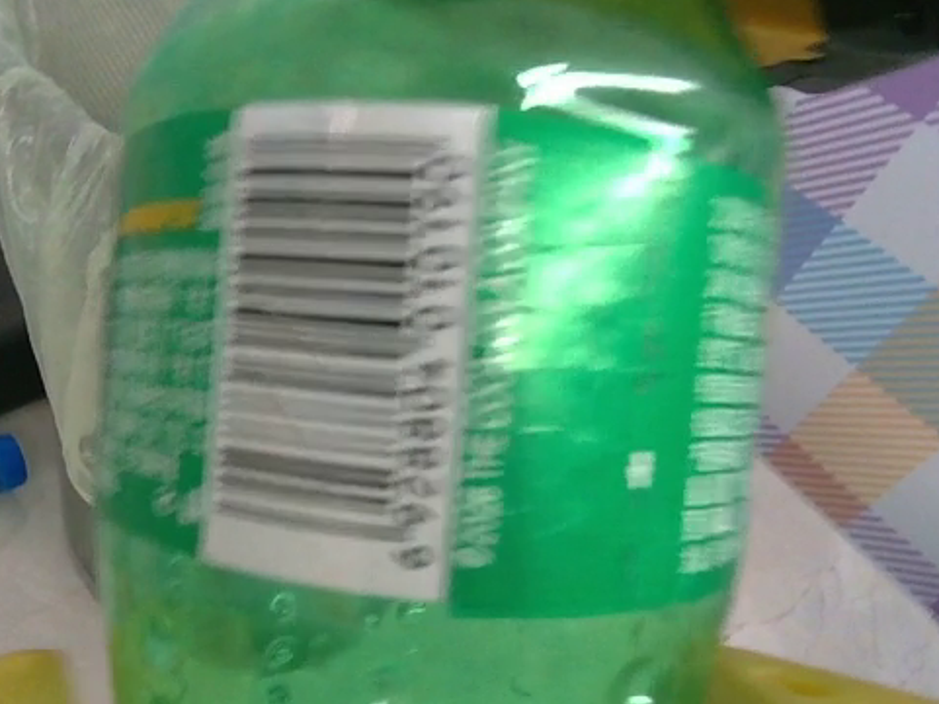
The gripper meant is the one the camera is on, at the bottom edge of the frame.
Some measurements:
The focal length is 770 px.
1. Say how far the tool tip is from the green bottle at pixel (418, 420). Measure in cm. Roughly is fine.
4 centimeters
